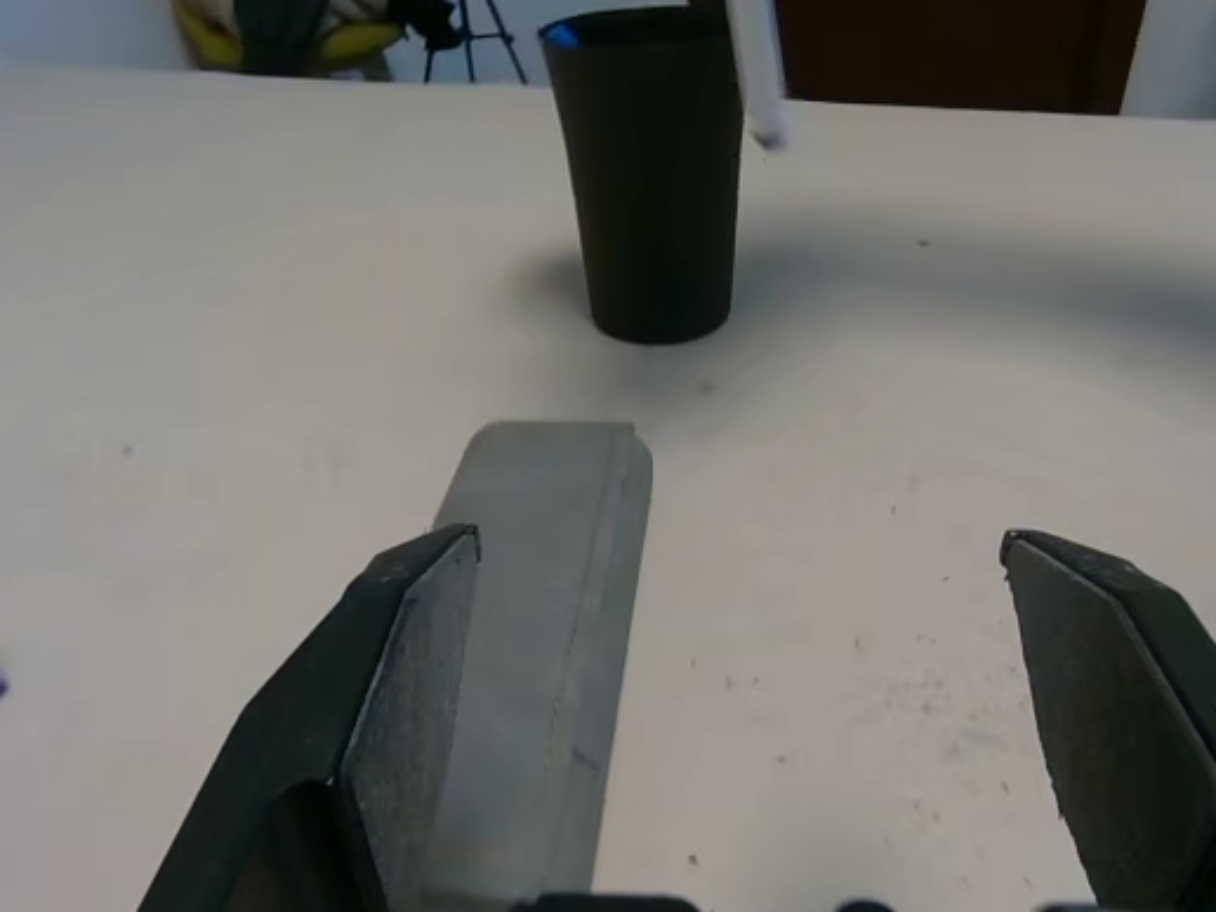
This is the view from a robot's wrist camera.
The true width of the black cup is 0.062m.
